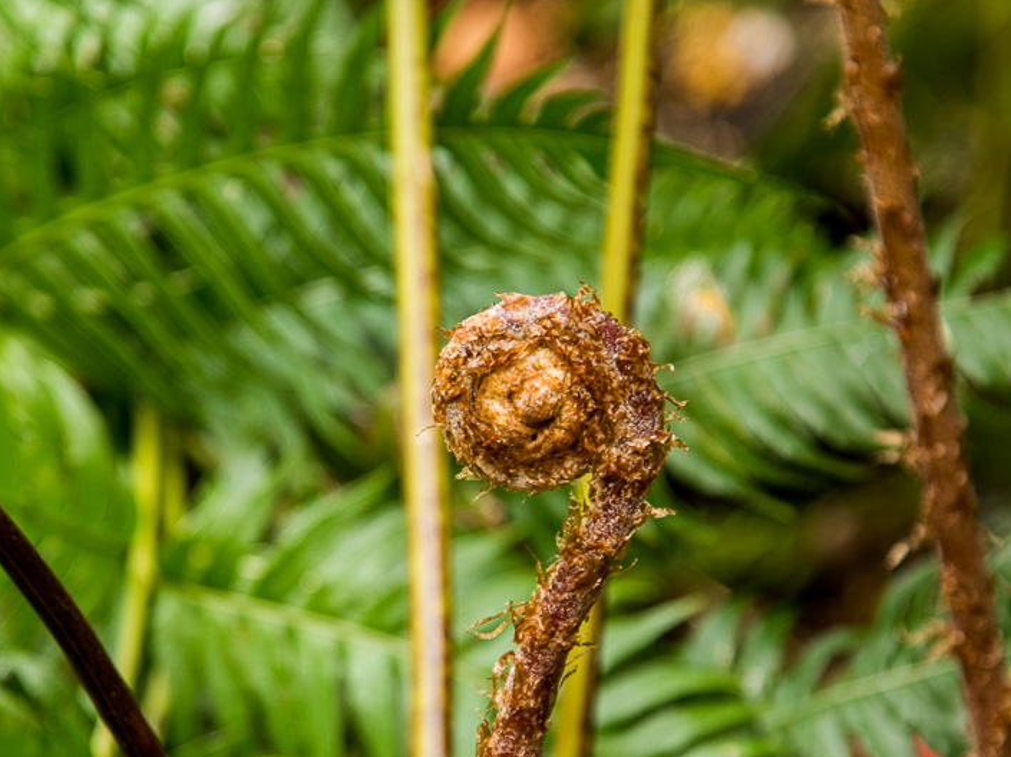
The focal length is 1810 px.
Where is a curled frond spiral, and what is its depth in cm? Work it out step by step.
Location: (549, 396)
Edge pixels: (438, 367), (666, 429)
Size in the image = √((666 − 438)² + (429 − 367)²) = 236 px
Physical size ≈ 3.0 cm
Depth = focal length × physical size / size in the image = 1810 × 3.0 / 236 = 23.0 cm
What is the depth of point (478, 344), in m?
0.230
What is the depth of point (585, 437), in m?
0.230
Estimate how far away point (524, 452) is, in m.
0.230
